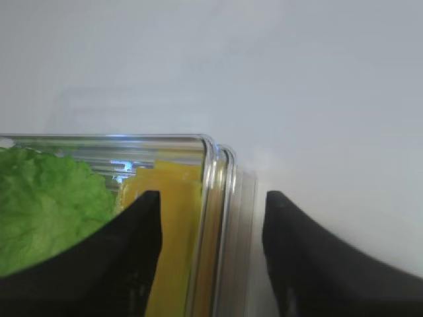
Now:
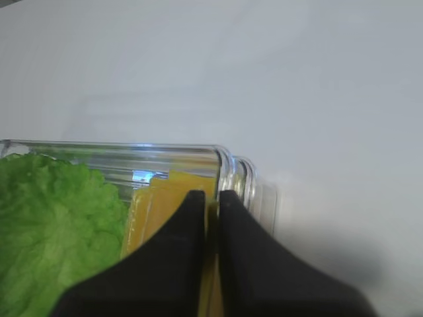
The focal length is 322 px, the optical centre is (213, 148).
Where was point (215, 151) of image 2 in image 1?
[200, 140]
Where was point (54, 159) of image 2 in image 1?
[39, 152]
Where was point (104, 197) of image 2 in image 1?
[91, 187]
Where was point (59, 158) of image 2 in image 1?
[45, 151]
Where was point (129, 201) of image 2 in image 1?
[116, 190]
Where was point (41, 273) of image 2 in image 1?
[30, 262]
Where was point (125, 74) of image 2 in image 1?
[107, 69]
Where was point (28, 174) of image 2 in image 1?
[14, 167]
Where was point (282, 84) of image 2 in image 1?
[259, 78]
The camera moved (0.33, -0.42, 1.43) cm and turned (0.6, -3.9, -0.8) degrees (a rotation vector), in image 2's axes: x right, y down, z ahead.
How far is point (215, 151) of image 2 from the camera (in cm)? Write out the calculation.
Same point in image 1: (200, 140)
Lens distortion: small
With the camera's turn undone = (200, 140) rotated by (-0.6, 3.9, 0.8) degrees = (222, 143)
Disparity in y = 143 - 151 = -8 px, too small to triangulate
Depth by eye ≈ 13.9 cm
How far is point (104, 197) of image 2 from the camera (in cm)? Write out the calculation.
Same point in image 1: (91, 187)
Lens distortion: small
With the camera's turn undone = (91, 187) rotated by (-0.6, 3.9, 0.8) degrees = (115, 188)
Disparity in x = 115 - 104 = 11 px
Pixels from centre = 115 - 213 = -98 px
Depth = (focal length × move right - pixels from centre × move ahead) / disparity = (322 × 0.33 - (-98) × 1.43) / 11 = (106.26 - (-140.14)) / 11 = 246.4 / 11 = 22.4 cm
